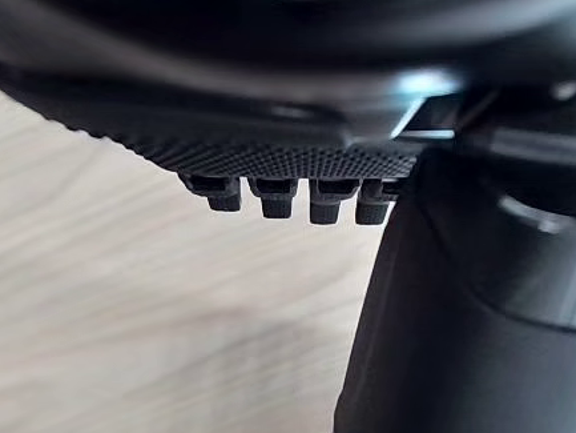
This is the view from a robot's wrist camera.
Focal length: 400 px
Input: How far apart are the point at [322, 352] and the point at [362, 161] in real space, point to point? Use a full sentence.
Output: Measured point to point, the point at [322, 352] and the point at [362, 161] are 7.8 inches apart.
Input: How far apart are the point at [272, 207] and the point at [89, 291] in real space, point to point? Use a full sentence.
Output: Measured point to point, the point at [272, 207] and the point at [89, 291] are 6.9 inches apart.
Input: How far apart are the point at [419, 144] and the point at [289, 396] in real space, point to point? Use a full sentence.
Output: Measured point to point, the point at [419, 144] and the point at [289, 396] are 9.2 inches apart.
Input: What distance is the point at [322, 352] from the camera at? Use a full sentence.
Output: The photo places the point at [322, 352] at a depth of 9.6 inches.
Input: Can you tell how far the point at [89, 291] is from the camera? Use a full sentence.
Output: The point at [89, 291] appears at a camera distance of 10.2 inches.
Input: Estimate depth: the point at [289, 396]. Use a full sentence.
Output: The point at [289, 396] has a depth from the camera of 9.8 inches.
Input: Report the depth value at the point at [419, 144]. Use a full sentence.
Output: In this image, the depth of the point at [419, 144] is roughly 2.1 inches.
Input: Of the point at [272, 207] and the point at [362, 161], which one is farther from the camera? Use a full sentence.
Output: Between the point at [362, 161] and the point at [272, 207], the more distant from the lens is the point at [272, 207].
